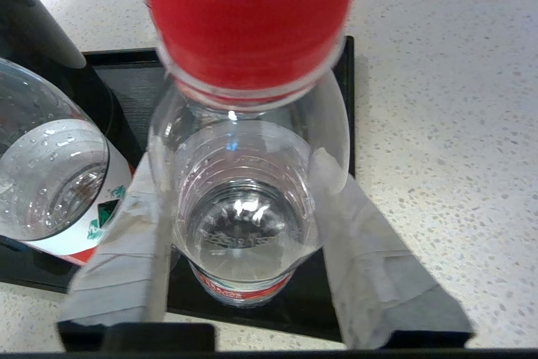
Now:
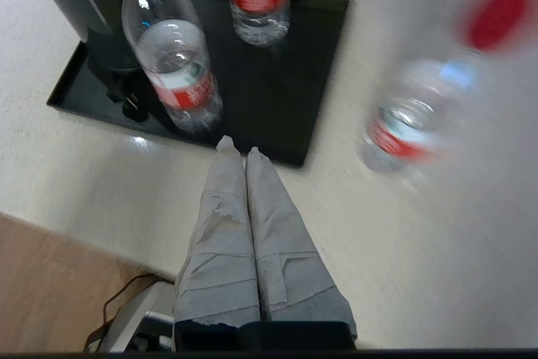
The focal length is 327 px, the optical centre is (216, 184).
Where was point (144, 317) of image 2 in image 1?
out of view
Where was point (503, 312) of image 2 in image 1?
out of view
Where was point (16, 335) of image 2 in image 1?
out of view
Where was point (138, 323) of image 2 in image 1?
out of view
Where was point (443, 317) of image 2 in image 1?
out of view
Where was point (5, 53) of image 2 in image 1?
out of view
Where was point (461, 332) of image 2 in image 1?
out of view
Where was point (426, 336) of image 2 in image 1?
out of view
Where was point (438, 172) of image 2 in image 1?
out of view
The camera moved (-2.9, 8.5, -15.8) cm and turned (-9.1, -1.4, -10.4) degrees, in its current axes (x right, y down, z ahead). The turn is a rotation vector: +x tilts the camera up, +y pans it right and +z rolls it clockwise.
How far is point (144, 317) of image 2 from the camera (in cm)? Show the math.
Same point in image 1: out of view, so can't triangulate
Estimated depth ≈ 95.5 cm
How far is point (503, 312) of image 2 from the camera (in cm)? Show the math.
Same point in image 1: out of view, so can't triangulate
Estimated depth ≈ 28.3 cm
